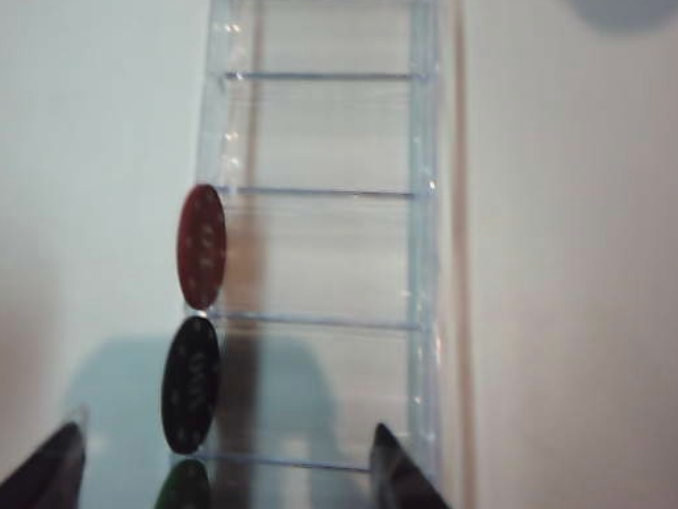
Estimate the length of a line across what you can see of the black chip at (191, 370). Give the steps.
Real size: about 3.8 cm
Edges: (181, 454), (198, 315)
Size in pixels = sqrt((198 - 181)^2 + (454 - 315)^2) = 140 px
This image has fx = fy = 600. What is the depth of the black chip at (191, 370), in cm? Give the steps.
Depth = focal length * real size / size in pixels = 600 * 3.8 / 140 = 16.3 cm
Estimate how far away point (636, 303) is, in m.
0.188
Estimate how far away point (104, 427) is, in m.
0.197
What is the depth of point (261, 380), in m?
0.194
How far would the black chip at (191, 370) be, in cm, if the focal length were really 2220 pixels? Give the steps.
Depth = focal length * real size / size in pixels = 2220 * 3.8 / 140 = 60.3 cm
